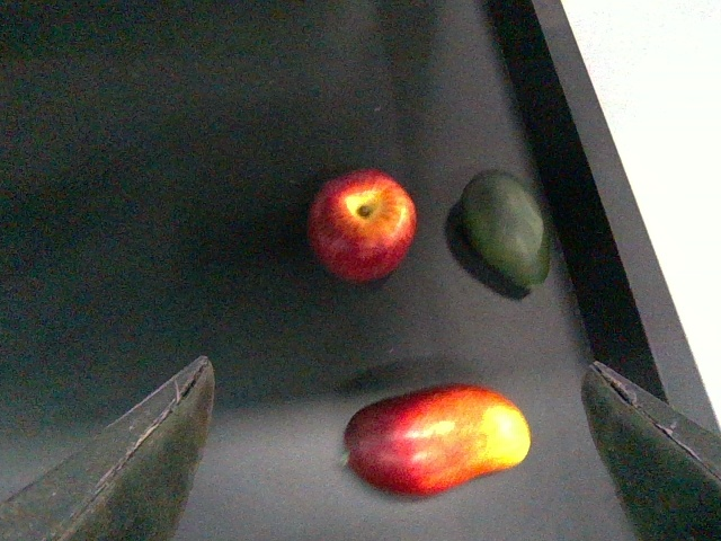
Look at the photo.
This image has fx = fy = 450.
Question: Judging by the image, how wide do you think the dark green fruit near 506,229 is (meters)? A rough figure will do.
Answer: About 0.06 m across.

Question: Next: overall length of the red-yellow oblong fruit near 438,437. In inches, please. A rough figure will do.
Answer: About 5 in.

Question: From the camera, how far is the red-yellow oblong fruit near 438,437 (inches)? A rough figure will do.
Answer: The red-yellow oblong fruit near 438,437 sits about 11 in away.

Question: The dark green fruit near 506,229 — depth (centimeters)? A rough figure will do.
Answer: That's 33 cm.

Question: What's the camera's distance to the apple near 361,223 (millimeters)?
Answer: The camera is 310 mm from the apple near 361,223.

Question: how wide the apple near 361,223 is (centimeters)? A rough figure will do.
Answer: The apple near 361,223: about 8 cm.

